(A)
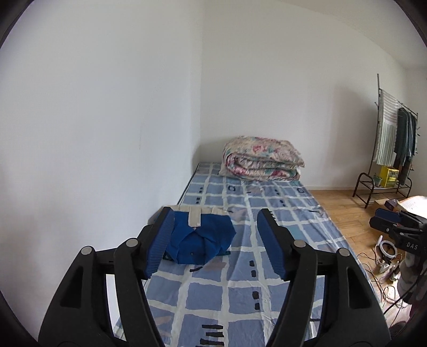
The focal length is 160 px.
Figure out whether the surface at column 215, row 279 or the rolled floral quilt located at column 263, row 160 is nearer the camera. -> the surface at column 215, row 279
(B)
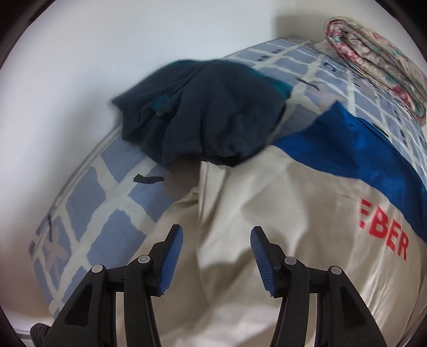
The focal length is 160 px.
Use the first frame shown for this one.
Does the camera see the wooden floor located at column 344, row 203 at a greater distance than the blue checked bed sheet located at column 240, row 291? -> yes
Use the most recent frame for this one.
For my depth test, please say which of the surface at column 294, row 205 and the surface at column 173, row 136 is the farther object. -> the surface at column 173, row 136
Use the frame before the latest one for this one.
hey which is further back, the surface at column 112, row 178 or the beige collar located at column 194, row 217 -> the beige collar located at column 194, row 217
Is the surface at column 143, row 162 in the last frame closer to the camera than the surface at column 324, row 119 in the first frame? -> yes
